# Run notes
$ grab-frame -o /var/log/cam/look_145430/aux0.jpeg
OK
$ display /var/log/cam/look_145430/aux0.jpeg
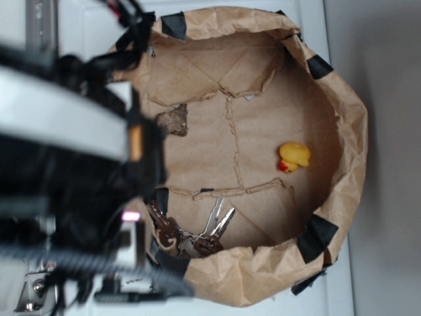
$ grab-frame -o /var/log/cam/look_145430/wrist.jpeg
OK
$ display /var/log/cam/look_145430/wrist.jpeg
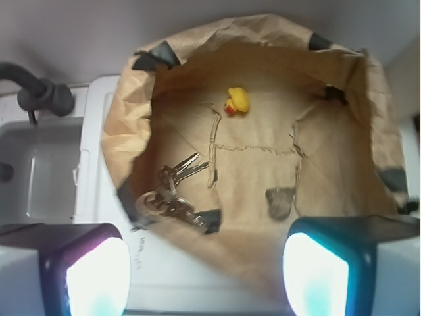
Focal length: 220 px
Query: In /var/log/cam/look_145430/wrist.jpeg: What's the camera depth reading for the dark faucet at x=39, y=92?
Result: The depth is 27.1 centimetres.
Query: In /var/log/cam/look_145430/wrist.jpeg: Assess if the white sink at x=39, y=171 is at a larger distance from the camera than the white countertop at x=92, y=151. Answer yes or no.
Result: yes
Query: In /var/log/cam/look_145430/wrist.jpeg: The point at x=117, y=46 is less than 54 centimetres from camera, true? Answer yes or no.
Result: yes
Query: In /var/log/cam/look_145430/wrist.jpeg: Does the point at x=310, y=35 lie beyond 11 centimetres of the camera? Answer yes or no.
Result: yes
